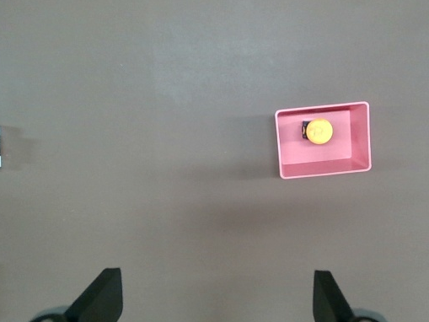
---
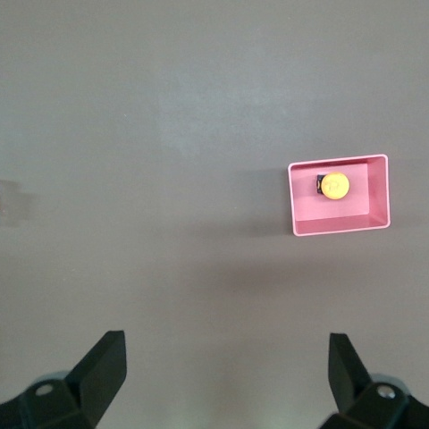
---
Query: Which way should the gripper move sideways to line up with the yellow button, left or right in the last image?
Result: right
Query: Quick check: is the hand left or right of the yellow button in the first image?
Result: left
